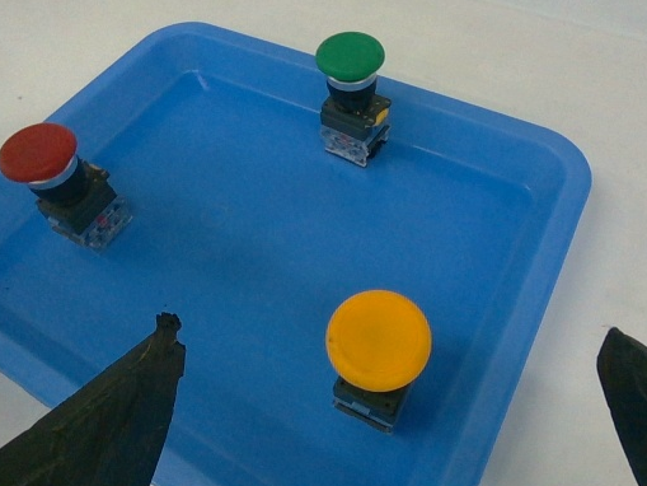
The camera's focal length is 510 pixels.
Who is nearer to the camera, the surface at (544,263) or the domed yellow button at (379,340)? Answer: the domed yellow button at (379,340)
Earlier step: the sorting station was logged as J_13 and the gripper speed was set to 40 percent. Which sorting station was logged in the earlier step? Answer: The sorting station was logged as J_13.
From where the camera is, is the surface at (231,277) the more distant one compared to the surface at (196,117)? (yes/no) Answer: no
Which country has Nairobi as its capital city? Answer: Nairobi is the capital of Kenya.
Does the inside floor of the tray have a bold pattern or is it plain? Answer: The floor of the tray is plain, with no bold pattern.
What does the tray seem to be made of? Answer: The tray seems to be made of plastic.
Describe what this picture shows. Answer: Three push buttons with red, green and orange-yellow caps sit in a blue tray on a white surface, with dark gripper fingers at the edges of the view.
